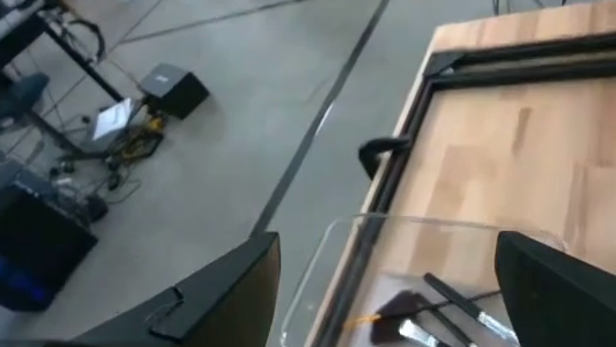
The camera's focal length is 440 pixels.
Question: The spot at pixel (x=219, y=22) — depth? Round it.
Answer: 158 in

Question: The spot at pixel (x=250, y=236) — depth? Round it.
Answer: 79 in

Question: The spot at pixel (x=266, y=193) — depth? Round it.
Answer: 84 in

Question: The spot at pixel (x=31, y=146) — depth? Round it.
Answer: 144 in

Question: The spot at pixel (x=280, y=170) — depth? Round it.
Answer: 87 in

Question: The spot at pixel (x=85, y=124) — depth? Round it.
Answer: 141 in

